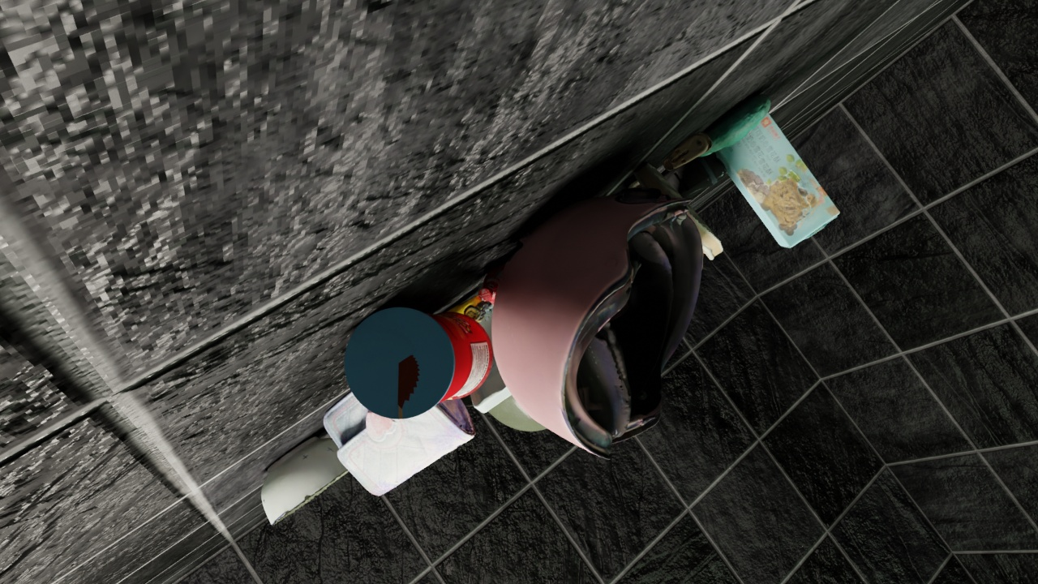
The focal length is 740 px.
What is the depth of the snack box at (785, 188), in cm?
93.6
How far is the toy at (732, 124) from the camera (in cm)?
86.9
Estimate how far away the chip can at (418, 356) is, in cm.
64.1
